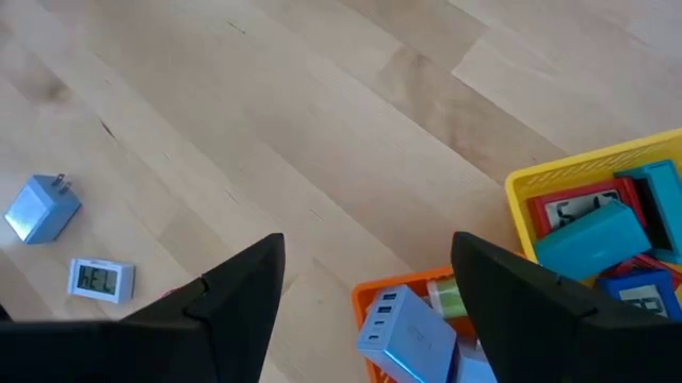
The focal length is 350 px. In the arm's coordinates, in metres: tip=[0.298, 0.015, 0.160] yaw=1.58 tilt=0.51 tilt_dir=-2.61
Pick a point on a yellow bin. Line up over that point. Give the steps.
Yellow bin: pixel (580, 170)
Where the gripper would land: (413, 230)
Offset right in the picture ≈ 0.105 m
Offset up in the picture ≈ 0.039 m
Picture right, in the arm's axes = (cos(yaw), sin(yaw)) = (cos(1.58), sin(1.58)) = (-0.009, 1.000)
Picture up, in the arm's axes = (-sin(yaw), cos(yaw)) = (-1.000, -0.009)
Move = offset right × picture right + offset up × picture up = 0.105 × (-0.009, 1.000) + 0.039 × (-1.000, -0.009) = (-0.040, 0.105) m
Target = tip + move = (0.298, 0.015) + (-0.040, 0.105) = (0.258, 0.120) m
Length of the move = √((-0.040)² + 0.105²) = 0.112 m
Already lined up (within 0.02 m)? 0.112 ≥ 0.02, so no
